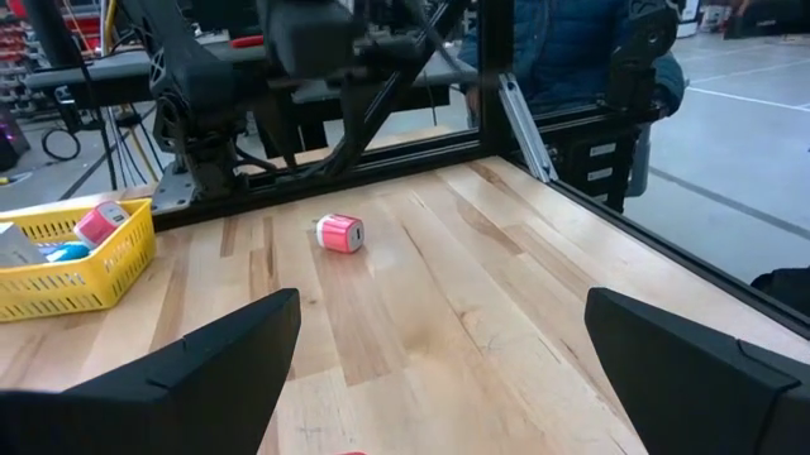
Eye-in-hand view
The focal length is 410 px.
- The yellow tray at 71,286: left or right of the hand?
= left
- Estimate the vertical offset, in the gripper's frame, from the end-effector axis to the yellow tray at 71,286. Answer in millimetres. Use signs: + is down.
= 96
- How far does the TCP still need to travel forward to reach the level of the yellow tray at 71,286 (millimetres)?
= 191
